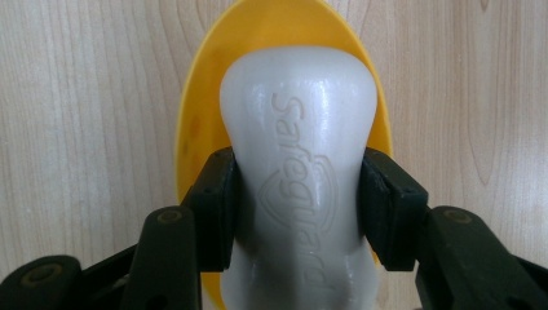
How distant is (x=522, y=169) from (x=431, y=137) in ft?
0.197

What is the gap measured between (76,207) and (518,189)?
248mm

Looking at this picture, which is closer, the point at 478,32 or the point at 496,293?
the point at 496,293

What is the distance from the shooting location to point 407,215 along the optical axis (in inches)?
2.77

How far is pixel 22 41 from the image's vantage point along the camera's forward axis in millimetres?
140

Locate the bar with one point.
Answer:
[297, 168]

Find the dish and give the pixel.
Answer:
[197,129]

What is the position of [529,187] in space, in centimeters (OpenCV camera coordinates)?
(15.0, 2.0, 16.4)

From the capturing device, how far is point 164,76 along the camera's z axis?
0.145 metres

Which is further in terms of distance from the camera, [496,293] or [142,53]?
[142,53]

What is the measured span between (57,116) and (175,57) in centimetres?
6.8

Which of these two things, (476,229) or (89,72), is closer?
(476,229)

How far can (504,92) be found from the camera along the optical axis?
6.25 inches

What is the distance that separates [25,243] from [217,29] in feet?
0.491

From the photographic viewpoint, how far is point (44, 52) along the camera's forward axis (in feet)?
0.461

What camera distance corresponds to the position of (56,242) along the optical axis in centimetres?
14.8

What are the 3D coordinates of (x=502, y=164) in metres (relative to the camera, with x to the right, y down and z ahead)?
(0.133, 0.006, 0.162)

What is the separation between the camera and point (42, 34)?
0.140 meters

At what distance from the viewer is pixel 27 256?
0.147 m
